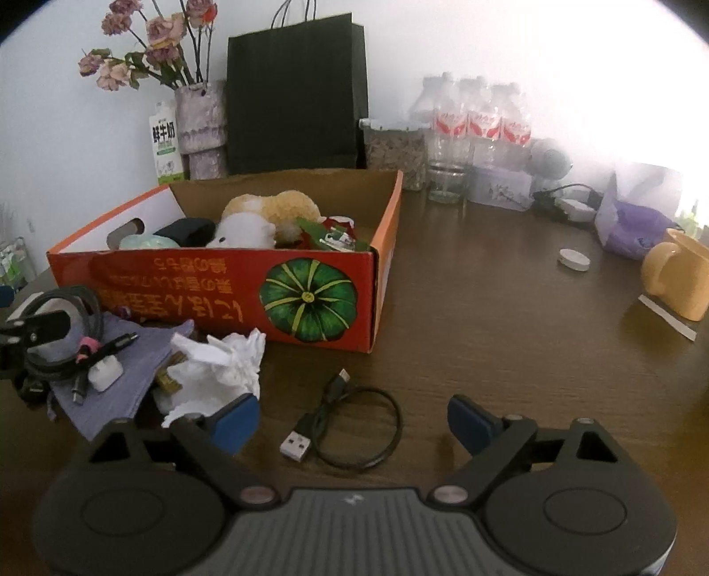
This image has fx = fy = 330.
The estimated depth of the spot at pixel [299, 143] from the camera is 515 millimetres.
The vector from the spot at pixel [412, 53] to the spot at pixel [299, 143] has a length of 286 millimetres.
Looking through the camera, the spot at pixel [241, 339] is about 193 millimetres away.
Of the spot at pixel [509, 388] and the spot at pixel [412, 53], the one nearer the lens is the spot at pixel [509, 388].
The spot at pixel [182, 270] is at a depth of 191 millimetres.
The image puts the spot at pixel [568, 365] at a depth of 198 millimetres.
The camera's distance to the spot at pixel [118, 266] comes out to 199 millimetres.
